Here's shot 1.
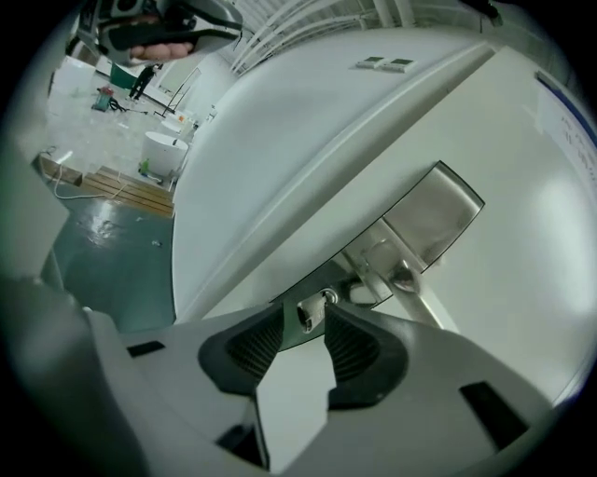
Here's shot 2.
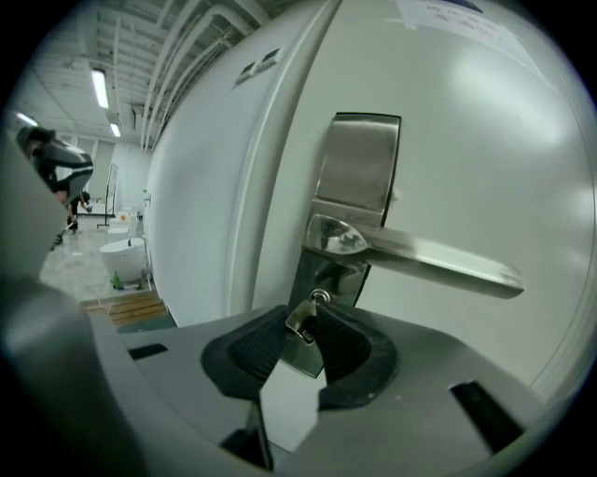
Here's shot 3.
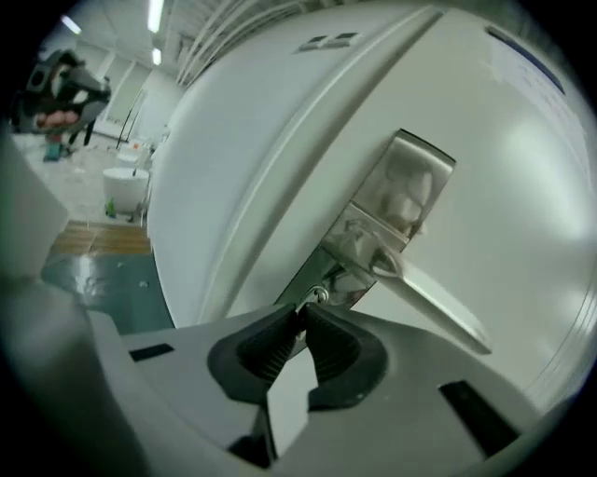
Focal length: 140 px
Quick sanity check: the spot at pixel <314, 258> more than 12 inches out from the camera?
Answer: No
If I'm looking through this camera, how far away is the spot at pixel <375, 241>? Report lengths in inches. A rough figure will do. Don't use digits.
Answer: Five inches
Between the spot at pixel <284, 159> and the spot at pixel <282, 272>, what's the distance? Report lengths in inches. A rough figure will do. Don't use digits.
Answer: Six inches
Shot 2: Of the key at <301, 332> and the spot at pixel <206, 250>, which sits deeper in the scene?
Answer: The spot at pixel <206, 250>
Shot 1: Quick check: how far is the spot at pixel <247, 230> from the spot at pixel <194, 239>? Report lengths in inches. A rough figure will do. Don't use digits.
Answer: Sixteen inches
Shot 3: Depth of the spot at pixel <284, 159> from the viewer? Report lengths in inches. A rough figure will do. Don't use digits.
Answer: Eight inches
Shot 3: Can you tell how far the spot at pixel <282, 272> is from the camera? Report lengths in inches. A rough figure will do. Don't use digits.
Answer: Six inches
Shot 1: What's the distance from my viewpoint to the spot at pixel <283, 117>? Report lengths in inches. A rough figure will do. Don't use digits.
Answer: Fifteen inches
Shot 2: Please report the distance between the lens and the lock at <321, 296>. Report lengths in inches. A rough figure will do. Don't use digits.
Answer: Five inches
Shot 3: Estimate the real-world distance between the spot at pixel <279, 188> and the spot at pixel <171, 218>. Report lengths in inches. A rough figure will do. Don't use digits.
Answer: Twenty-four inches
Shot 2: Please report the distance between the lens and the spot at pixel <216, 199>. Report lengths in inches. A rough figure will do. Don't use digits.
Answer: Twelve inches
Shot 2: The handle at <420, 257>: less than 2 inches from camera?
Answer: No
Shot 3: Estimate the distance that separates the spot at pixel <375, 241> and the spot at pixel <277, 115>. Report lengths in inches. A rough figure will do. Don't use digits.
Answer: Twelve inches
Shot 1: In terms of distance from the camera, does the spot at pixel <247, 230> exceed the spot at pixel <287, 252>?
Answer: Yes
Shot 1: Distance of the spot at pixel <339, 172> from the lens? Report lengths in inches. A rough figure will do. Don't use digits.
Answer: Eight inches
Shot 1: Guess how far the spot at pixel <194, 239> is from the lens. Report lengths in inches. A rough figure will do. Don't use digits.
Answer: Twenty inches
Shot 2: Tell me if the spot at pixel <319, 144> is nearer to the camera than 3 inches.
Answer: No
